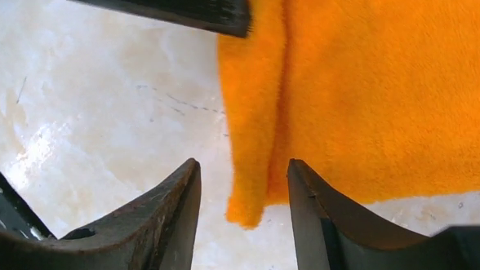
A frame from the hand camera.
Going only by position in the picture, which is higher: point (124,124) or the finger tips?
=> In the picture, point (124,124) appears higher than the finger tips.
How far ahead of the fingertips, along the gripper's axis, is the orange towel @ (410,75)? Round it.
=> 0.04 metres from the fingertips.
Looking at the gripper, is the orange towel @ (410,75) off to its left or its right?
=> Should be right.
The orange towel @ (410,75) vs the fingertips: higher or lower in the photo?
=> The orange towel @ (410,75) is higher in the photo.
